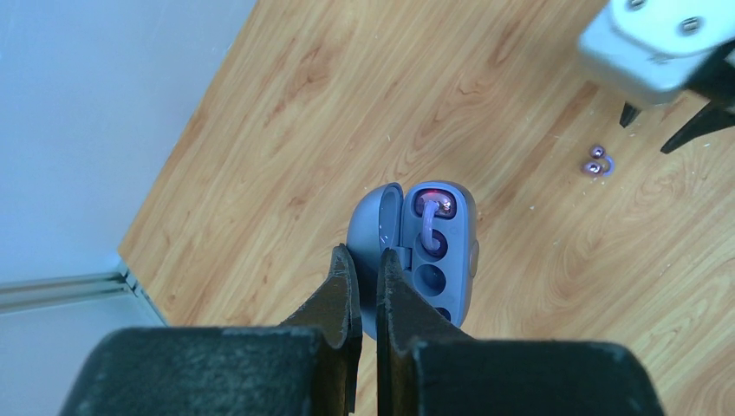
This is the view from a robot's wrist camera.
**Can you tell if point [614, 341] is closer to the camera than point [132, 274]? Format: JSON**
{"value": true}

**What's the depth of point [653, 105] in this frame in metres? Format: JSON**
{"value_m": 0.147}

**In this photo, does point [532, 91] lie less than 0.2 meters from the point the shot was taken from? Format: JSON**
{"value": false}

